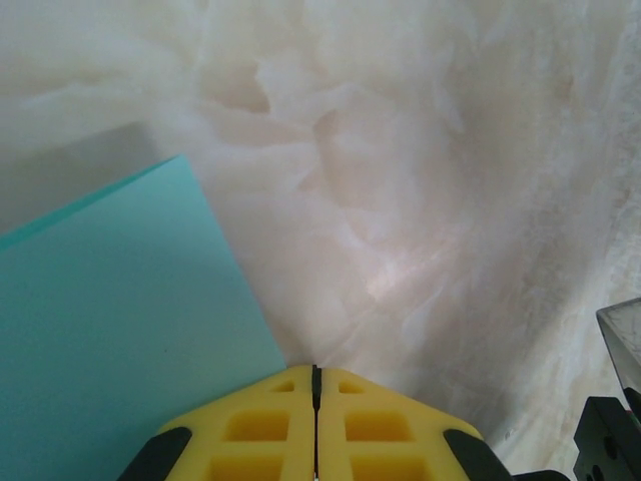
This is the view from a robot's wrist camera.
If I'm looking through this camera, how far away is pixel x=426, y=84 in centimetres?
around 10.7 cm

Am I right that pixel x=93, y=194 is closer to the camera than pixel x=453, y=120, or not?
yes

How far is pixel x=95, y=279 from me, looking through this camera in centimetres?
around 6.3 cm

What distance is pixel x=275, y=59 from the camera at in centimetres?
around 7.8 cm

